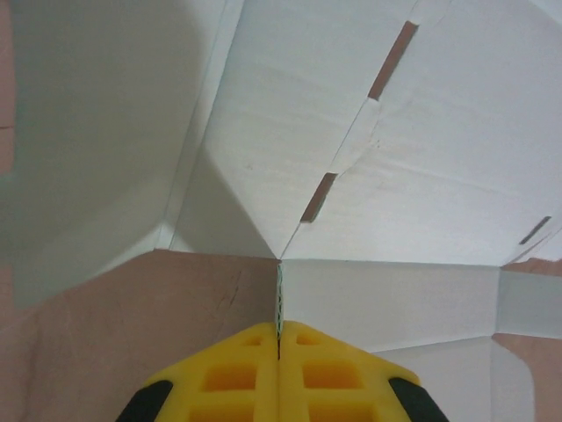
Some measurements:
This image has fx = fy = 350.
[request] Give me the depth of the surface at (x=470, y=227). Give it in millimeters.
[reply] 166 millimeters
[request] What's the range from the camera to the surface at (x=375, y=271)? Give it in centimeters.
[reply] 15.5 centimeters
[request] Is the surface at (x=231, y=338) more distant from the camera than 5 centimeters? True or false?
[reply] True
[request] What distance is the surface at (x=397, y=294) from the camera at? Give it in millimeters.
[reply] 161 millimeters
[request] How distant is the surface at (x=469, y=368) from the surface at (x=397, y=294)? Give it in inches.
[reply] 2.8 inches
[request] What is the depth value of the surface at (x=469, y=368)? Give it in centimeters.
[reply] 18.6 centimeters
